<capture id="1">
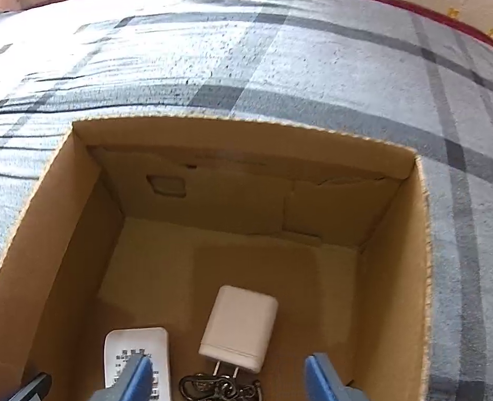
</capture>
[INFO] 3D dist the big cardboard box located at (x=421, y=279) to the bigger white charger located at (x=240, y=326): 4.6 inches.
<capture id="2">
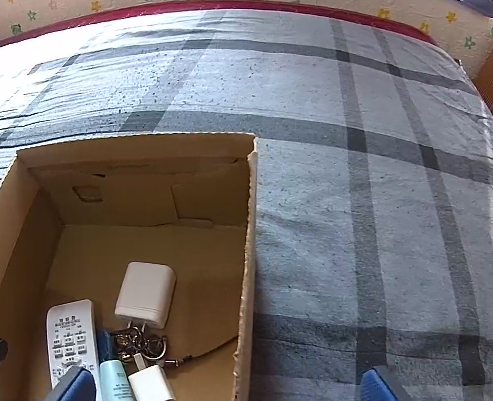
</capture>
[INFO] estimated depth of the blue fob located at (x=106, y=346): 9.0 inches.
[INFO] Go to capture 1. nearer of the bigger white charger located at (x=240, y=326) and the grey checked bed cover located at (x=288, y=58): The bigger white charger.
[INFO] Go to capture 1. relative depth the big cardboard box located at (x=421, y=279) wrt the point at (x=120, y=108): -10.6 inches.
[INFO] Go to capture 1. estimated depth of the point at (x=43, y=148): 14.5 inches.
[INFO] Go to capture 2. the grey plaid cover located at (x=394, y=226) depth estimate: 13.3 inches.
